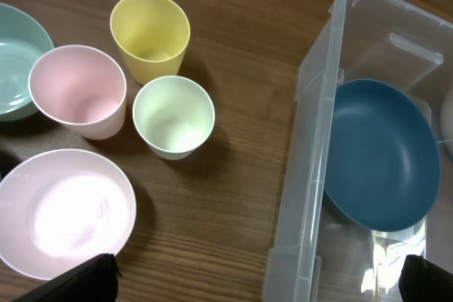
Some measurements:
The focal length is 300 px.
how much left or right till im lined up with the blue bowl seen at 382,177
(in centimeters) Right: 17 centimetres.
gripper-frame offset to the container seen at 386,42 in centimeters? Right: 16 centimetres, up: 5 centimetres, forward: 34 centimetres.
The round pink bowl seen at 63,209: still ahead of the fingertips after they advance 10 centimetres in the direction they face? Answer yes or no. Yes.
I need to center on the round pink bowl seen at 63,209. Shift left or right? Left.
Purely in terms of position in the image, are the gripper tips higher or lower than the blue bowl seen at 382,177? Lower.
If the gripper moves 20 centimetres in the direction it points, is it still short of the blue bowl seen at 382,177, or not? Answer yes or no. Yes.
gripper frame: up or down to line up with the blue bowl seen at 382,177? Down.
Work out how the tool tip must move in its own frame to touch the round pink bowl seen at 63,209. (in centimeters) Left: 21 centimetres, down: 10 centimetres, forward: 18 centimetres.
